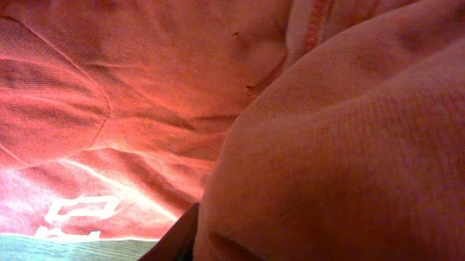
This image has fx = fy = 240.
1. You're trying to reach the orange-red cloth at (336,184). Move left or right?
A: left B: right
B
